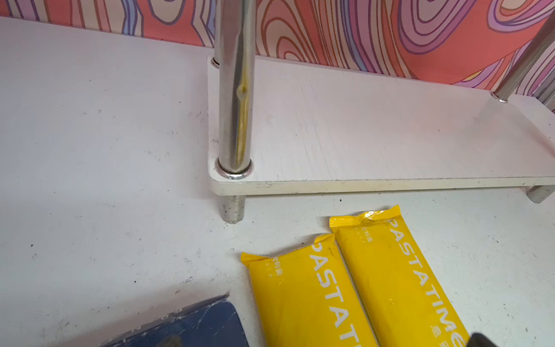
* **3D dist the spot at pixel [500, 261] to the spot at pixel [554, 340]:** 9 centimetres.
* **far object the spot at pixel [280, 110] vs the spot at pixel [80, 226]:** The spot at pixel [280, 110].
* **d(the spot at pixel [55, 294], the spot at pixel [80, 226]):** 6 centimetres.
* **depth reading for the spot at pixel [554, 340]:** 24 centimetres.
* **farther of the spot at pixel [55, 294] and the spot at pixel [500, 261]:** The spot at pixel [500, 261].
